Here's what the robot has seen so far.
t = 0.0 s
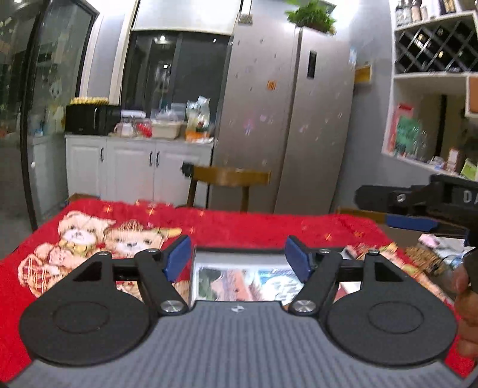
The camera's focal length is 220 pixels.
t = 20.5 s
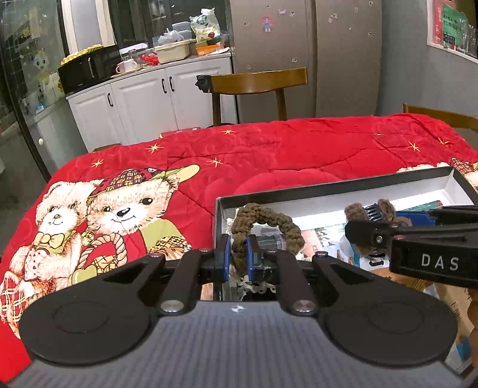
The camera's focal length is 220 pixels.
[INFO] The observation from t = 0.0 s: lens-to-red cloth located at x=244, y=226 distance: 57 cm.
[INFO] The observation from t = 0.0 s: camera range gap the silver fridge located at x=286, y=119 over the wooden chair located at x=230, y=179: 27 cm.
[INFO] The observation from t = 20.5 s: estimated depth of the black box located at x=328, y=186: 21 cm.
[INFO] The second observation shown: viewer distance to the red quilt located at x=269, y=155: 33 cm.
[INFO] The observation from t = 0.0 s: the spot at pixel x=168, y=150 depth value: 172 cm.
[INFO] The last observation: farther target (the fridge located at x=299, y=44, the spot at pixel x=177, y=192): The fridge located at x=299, y=44.
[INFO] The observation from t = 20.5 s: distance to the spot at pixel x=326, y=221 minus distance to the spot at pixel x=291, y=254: 11 cm.
